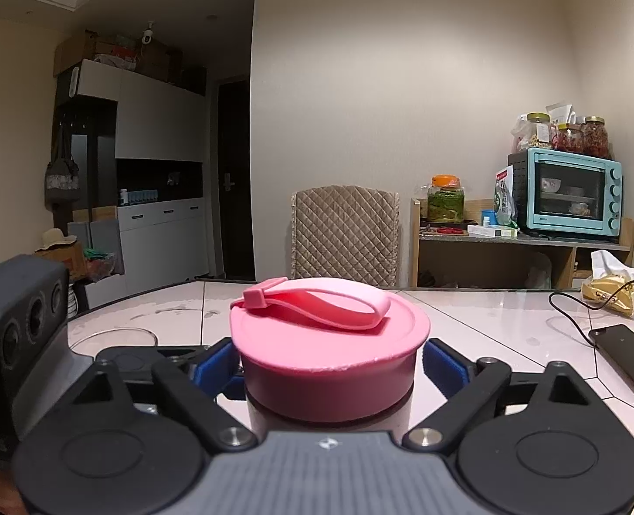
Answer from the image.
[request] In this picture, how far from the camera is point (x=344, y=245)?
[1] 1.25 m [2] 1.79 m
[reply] [1] 1.25 m
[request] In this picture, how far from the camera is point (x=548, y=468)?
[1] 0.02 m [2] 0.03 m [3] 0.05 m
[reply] [2] 0.03 m
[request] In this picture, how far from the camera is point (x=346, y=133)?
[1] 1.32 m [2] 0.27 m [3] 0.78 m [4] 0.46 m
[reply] [1] 1.32 m
